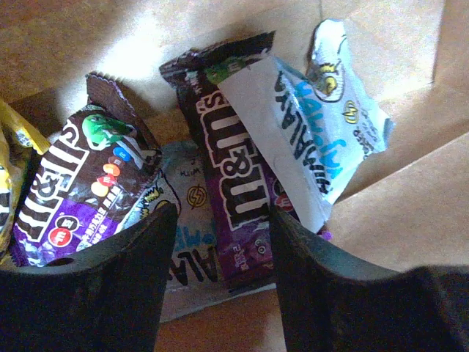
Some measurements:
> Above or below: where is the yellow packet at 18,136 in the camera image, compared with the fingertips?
above
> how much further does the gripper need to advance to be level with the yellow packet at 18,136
about 11 millimeters
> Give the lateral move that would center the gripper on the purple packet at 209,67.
left by 14 millimeters
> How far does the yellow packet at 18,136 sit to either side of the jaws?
left by 96 millimeters
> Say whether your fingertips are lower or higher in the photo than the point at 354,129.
lower
